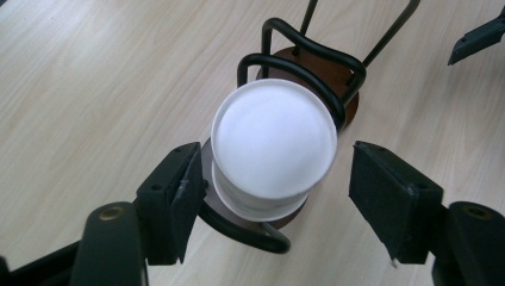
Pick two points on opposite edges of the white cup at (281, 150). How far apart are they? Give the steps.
True span ≈ 5.5 cm
Endpoints: (213, 150), (335, 150)
Span in pixels = 335 - 213 = 122 px
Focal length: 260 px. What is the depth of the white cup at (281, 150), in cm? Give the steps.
Depth = focal length × true span / span in pixels = 260 × 5.5 / 122 = 11.7 cm
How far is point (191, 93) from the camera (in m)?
0.269
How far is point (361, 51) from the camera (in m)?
0.290
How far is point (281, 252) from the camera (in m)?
0.115
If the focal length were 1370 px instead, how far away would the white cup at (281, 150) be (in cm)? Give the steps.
Depth = focal length × true span / span in pixels = 1370 × 5.5 / 122 = 61.8 cm
